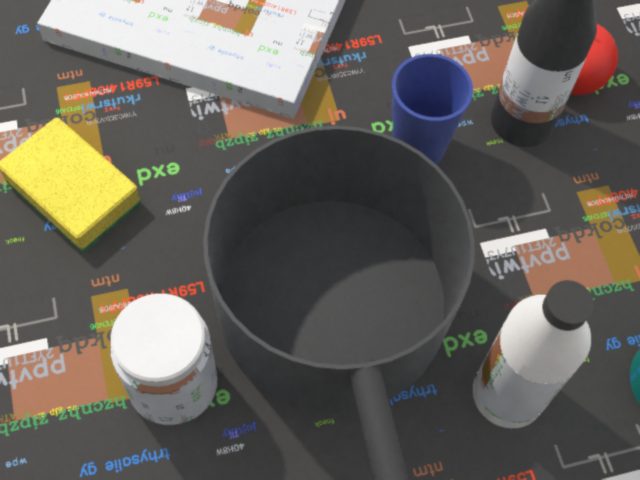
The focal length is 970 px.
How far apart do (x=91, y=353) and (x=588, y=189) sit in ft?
1.502

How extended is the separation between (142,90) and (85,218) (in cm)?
15.8

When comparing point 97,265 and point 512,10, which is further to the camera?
point 512,10

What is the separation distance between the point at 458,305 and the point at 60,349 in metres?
0.328

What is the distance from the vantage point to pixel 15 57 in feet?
3.012

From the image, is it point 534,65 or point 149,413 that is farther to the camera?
point 534,65

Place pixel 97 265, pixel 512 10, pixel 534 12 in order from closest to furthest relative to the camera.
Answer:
pixel 534 12, pixel 97 265, pixel 512 10

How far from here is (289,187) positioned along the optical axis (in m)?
0.819

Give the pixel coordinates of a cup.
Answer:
(429,97)

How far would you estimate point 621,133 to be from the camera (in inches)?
35.53

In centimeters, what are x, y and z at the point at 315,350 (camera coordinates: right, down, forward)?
(-0.4, 9.0, 79.2)

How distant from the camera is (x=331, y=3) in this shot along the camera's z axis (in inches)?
36.45

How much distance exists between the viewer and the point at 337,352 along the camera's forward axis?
792 millimetres

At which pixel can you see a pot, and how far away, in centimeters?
(338, 272), 82.4 centimeters

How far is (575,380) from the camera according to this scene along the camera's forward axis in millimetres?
792

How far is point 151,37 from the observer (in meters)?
0.901

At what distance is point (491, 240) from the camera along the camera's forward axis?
848 millimetres

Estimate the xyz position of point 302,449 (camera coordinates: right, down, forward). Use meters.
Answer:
(-0.014, 0.164, 0.759)

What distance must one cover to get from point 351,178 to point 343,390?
193 millimetres
